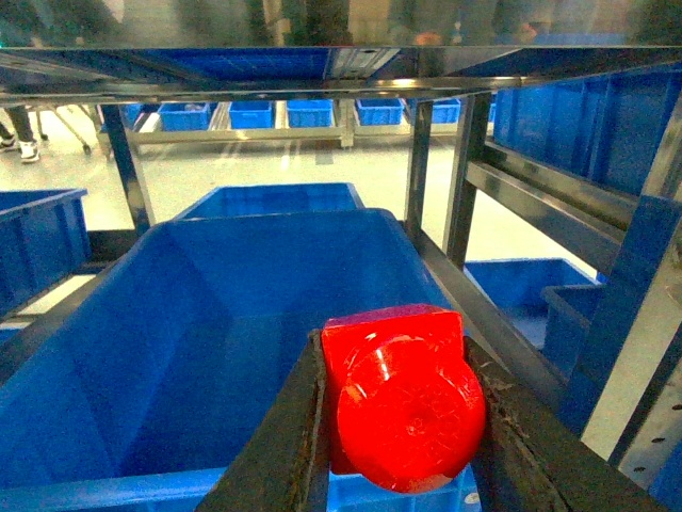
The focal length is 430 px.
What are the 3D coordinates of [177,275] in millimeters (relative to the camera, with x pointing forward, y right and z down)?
(604, -240, 12)

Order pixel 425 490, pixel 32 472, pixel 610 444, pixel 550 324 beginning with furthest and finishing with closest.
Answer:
pixel 550 324 > pixel 610 444 > pixel 32 472 > pixel 425 490

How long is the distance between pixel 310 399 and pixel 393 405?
14 mm

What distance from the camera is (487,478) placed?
0.084 metres

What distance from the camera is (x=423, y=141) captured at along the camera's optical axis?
1.014 meters

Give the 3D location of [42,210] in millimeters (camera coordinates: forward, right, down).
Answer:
(904, -646, -121)

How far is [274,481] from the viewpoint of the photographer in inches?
2.44

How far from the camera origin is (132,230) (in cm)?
109.5

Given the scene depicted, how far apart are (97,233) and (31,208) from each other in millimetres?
262

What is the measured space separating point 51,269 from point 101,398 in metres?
0.722

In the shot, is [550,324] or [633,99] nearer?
[633,99]

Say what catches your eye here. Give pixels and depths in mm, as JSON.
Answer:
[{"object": "large blue crate", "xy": [193, 320], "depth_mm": 643}]

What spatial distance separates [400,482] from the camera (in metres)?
0.073

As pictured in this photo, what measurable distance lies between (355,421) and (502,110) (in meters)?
0.968

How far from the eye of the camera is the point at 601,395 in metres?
0.342

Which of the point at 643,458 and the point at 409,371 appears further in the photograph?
the point at 643,458

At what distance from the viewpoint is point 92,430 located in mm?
370

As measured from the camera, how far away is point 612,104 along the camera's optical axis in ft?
1.896
